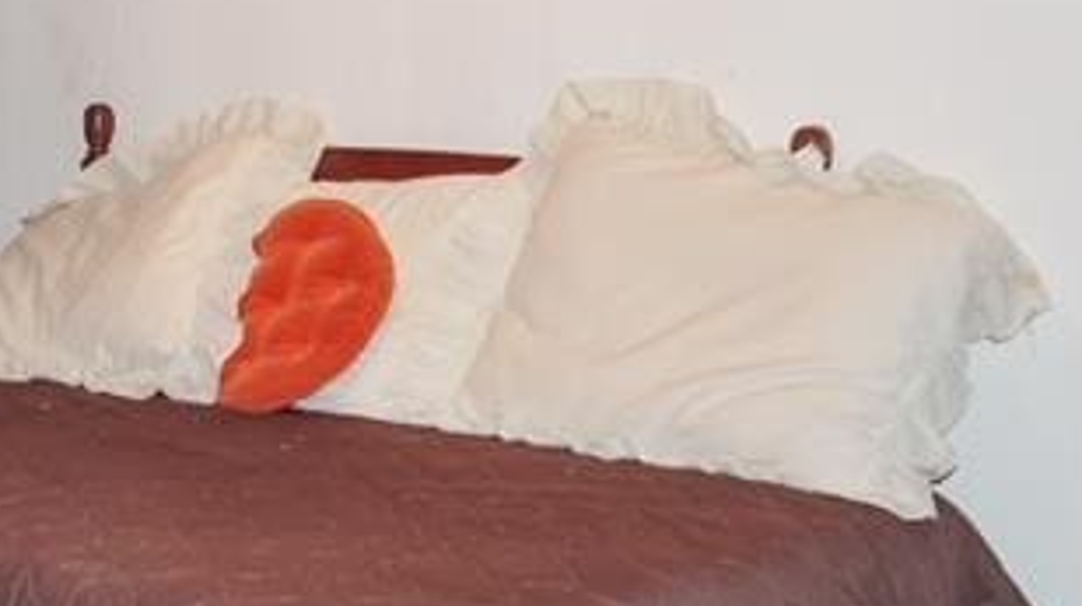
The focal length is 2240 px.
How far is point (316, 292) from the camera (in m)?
3.020
